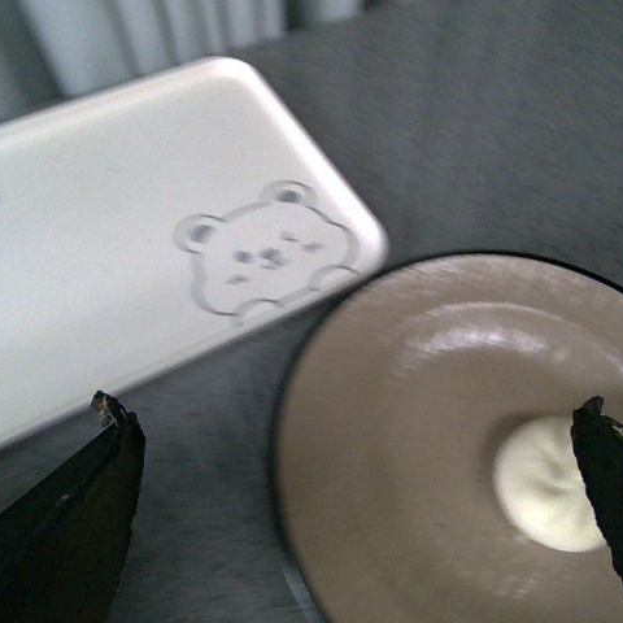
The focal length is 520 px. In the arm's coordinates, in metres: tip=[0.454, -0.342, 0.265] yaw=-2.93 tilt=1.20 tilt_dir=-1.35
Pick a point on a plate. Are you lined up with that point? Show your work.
Plate: pixel (456, 349)
Going straight down, the gripper lands at: (326, 585)
Error right in the picture: about 0.073 m
Error up in the picture: about 0.117 m
Picture right, in the arm's axes = (cos(yaw), sin(yaw)) = (cos(-2.93), sin(-2.93)) = (-0.978, -0.210)
Picture up, in the arm's axes = (-sin(yaw), cos(yaw)) = (0.210, -0.978)
Move = error right * picture right + error up * picture up = 0.073 * (-0.978, -0.210) + 0.117 * (0.210, -0.978) = (-0.047, -0.130) m
Target = tip + move = (0.454, -0.342) + (-0.047, -0.130) = (0.407, -0.472) m
Distance to move = sqrt((-0.047)^2 + (-0.130)^2) = 0.138 m
Lined up (within 0.02 m)? 0.138 >= 0.02, so no
